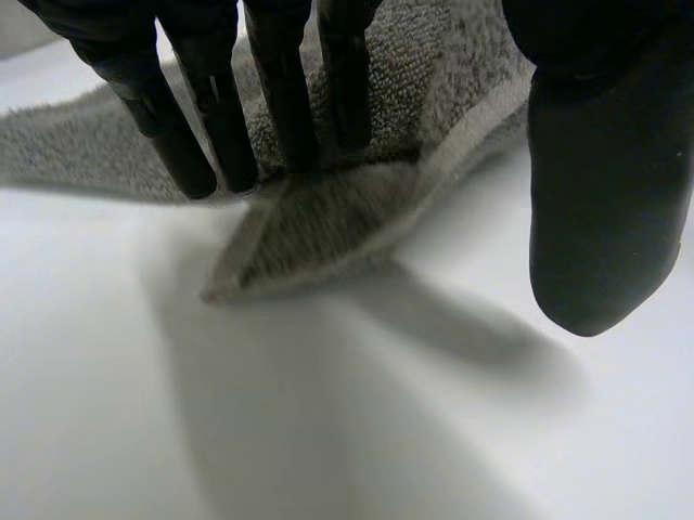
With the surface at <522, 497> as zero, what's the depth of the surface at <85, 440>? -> approximately 3.7 cm
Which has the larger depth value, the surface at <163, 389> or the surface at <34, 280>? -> the surface at <34, 280>
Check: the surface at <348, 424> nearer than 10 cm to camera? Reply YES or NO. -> NO
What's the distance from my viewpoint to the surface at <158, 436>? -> approximately 22.5 cm
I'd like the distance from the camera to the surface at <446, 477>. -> approximately 19.9 cm
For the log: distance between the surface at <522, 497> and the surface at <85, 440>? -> approximately 22.4 cm
